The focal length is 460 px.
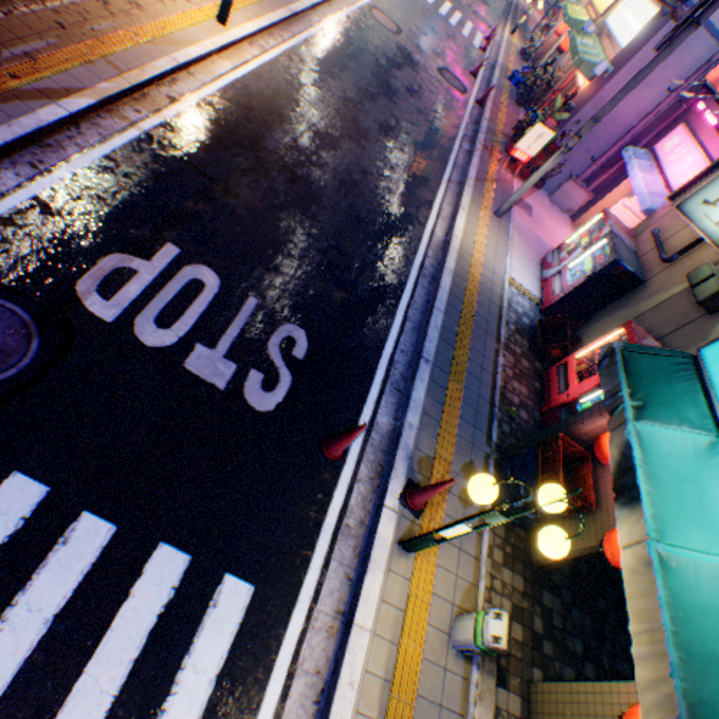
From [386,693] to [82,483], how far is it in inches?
146

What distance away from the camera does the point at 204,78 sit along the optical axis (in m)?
8.74

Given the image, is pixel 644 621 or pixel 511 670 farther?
pixel 511 670

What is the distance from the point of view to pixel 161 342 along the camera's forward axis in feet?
18.6

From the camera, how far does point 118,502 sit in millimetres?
4643

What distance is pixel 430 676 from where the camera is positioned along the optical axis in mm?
5210

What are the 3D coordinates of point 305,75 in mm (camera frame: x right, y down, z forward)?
(-1298, -6938, 10979)

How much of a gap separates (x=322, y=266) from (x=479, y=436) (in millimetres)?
3891

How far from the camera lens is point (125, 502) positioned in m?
4.68

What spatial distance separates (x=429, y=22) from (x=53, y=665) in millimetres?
23753

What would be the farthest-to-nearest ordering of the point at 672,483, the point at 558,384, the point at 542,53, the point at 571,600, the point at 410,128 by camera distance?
1. the point at 542,53
2. the point at 410,128
3. the point at 558,384
4. the point at 571,600
5. the point at 672,483

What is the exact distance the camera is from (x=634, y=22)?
46.4 ft

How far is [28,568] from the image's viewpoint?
407cm

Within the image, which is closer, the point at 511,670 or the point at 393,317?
the point at 511,670

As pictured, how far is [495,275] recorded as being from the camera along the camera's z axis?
10628 mm

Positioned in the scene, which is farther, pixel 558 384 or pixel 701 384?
pixel 558 384

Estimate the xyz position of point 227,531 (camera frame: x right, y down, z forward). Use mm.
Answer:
(-1392, 1819, 5042)

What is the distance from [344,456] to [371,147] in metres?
8.01

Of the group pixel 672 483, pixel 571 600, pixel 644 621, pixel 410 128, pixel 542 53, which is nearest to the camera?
pixel 644 621

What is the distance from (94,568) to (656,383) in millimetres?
6134

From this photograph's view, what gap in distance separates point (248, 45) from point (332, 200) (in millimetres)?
4574

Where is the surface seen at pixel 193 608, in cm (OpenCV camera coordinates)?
(-157, 236, 454)

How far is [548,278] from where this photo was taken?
1140cm
